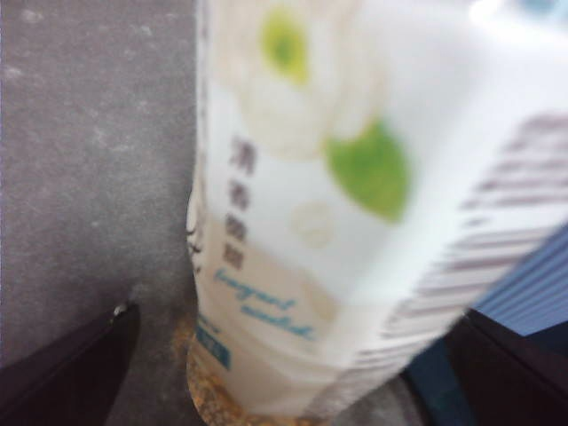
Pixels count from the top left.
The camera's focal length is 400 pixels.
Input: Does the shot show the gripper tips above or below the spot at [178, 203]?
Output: below
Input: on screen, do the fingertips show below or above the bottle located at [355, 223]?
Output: below
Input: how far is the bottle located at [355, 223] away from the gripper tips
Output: 3 inches
